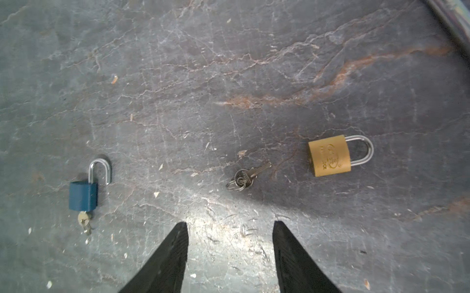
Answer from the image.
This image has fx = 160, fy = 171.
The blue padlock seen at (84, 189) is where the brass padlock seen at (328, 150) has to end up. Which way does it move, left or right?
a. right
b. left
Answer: b
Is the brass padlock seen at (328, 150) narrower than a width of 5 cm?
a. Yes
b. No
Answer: a
